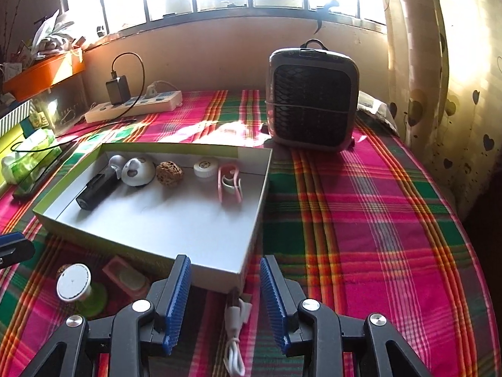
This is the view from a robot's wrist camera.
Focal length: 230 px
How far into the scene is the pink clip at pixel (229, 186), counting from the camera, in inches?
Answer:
9 in.
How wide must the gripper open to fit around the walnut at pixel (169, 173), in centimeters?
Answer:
3 cm.
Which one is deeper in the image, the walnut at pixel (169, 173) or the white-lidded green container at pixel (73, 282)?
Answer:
The walnut.
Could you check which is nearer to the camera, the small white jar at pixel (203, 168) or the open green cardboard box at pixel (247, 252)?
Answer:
The open green cardboard box.
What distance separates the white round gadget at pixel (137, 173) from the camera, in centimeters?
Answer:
26 cm.
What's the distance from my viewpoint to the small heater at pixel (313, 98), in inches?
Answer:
9 in.
